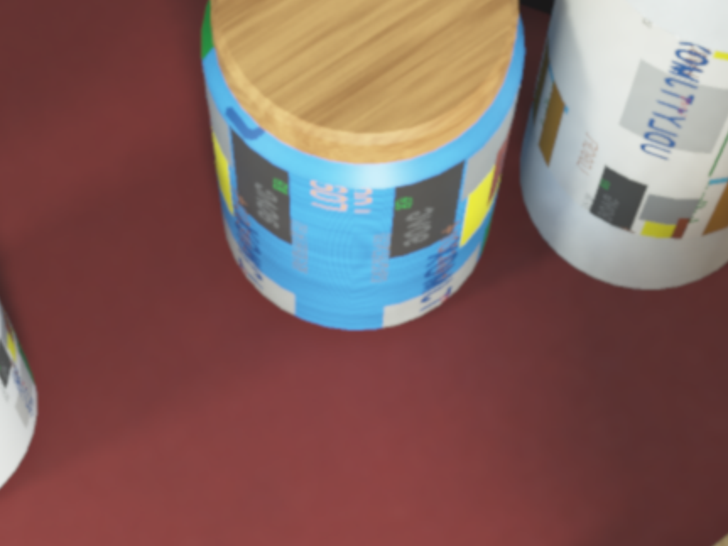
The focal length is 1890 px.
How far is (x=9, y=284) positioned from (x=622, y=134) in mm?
192

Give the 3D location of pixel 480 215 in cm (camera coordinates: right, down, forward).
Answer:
(3.2, -1.6, 51.6)

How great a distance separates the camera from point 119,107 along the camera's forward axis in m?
0.582

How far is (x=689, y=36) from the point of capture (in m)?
0.423

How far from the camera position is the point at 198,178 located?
57.4cm

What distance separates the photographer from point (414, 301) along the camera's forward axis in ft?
1.769

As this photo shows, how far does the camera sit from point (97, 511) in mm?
536

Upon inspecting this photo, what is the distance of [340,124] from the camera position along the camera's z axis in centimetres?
44.0

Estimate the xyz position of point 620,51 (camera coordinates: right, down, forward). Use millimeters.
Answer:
(61, -53, 447)

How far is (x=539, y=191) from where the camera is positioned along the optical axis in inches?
21.72

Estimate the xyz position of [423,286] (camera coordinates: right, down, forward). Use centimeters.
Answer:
(1.7, 0.4, 53.0)

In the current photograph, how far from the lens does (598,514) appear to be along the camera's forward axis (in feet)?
1.766

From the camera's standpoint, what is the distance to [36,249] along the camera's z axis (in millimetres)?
565
